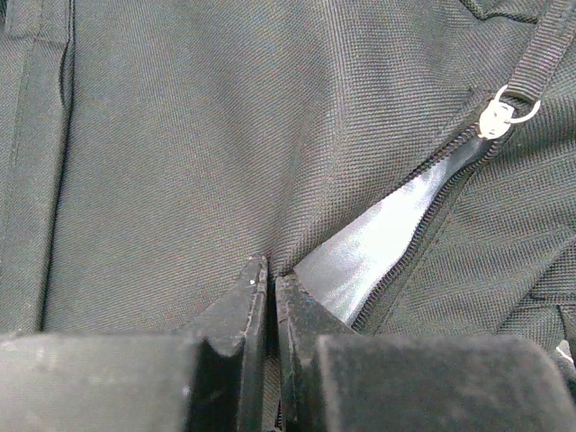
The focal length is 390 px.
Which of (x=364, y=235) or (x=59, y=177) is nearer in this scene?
(x=364, y=235)

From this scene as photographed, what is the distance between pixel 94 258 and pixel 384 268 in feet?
0.465

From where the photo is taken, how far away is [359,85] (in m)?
0.135

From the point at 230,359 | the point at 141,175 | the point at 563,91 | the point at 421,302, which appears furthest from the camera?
the point at 141,175

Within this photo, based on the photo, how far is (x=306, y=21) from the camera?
148mm

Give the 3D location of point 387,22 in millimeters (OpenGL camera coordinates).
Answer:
(36, 70, -141)

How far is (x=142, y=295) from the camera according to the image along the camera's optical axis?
180mm

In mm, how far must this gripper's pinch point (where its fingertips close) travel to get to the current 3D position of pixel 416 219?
61

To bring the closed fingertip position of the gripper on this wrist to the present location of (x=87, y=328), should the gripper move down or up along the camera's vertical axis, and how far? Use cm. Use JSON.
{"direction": "down", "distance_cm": 3.7}

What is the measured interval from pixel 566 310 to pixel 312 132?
11.5cm

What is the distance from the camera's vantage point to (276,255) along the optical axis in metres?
0.143

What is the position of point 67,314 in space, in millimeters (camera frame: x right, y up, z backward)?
(-114, -51, -196)

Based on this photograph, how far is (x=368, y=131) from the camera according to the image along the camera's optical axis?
13.2 cm

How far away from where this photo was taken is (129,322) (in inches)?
7.16

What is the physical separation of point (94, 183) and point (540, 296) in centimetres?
20.7

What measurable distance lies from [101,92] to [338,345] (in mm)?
208

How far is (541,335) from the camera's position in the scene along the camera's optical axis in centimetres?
14.6

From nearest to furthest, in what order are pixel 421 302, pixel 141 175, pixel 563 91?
pixel 563 91 → pixel 421 302 → pixel 141 175

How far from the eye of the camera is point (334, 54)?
0.139 meters

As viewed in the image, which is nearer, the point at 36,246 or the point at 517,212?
the point at 517,212

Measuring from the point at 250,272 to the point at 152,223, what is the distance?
8.1cm

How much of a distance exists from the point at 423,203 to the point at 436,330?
0.050 metres

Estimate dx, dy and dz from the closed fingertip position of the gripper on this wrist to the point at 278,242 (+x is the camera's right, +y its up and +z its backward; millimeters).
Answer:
(3, 9, 4)

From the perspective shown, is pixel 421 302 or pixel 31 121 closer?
pixel 421 302

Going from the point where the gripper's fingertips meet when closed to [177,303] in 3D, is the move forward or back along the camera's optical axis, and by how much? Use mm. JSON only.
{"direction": "forward", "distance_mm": 23}

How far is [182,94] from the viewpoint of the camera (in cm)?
18.1

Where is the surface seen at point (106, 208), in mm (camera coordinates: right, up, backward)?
(-92, 4, -194)
